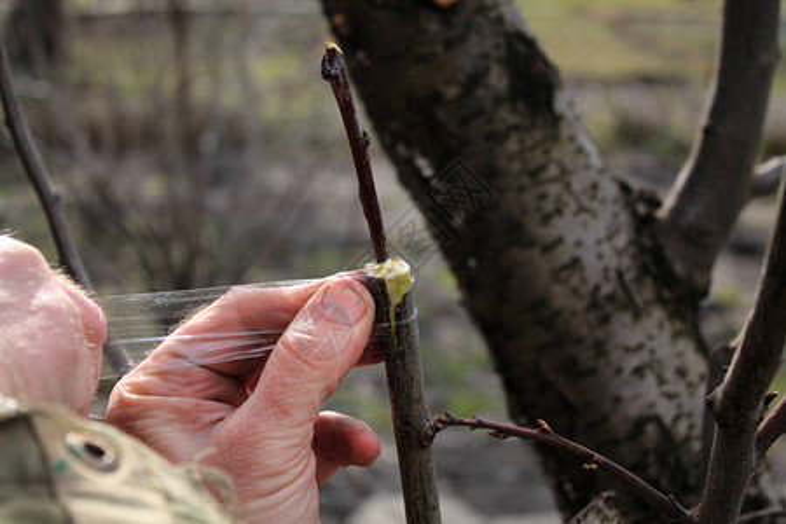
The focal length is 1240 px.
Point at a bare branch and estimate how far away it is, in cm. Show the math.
Location: (357, 147)
Opposite edges: (329, 44), (385, 259)
Size in pixels = sqrt((385 - 329)^2 + (259 - 44)^2) = 222 px
Actual size: about 6.6 cm
Depth = focal length * actual size / size in pixels = 1240 * 6.6 / 222 = 36.9 cm
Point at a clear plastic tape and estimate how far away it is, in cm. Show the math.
Location: (206, 346)
Opposite edges: (109, 325), (409, 322)
Size in pixels = sqrt((409 - 109)^2 + (325 - 322)^2) = 300 px
Actual size: about 11.4 cm
Depth = focal length * actual size / size in pixels = 1240 * 11.4 / 300 = 47.1 cm
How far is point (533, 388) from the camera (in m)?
0.590
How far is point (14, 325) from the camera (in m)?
0.386
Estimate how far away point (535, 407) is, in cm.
59.3
